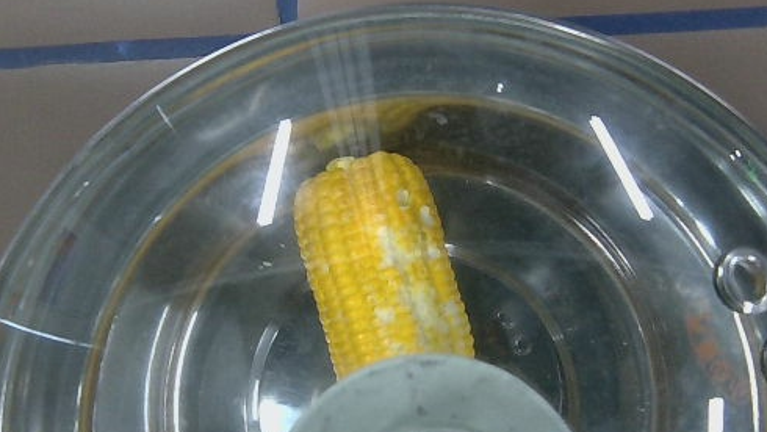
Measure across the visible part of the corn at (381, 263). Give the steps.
Actual size ≈ 4.8 cm
Opposite edges: (311, 283), (445, 246)
Apparent size = √((445 - 311)² + (283 - 246)²) = 139 px
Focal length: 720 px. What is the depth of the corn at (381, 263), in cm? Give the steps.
Distance from the camera = focal length · actual size / apparent size = 720 · 4.8 / 139 = 24.9 cm
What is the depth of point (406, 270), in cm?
24.2
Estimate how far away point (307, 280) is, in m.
0.276
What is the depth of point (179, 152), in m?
0.209
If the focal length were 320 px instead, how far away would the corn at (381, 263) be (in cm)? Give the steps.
Distance from the camera = focal length · actual size / apparent size = 320 · 4.8 / 139 = 11.1 cm
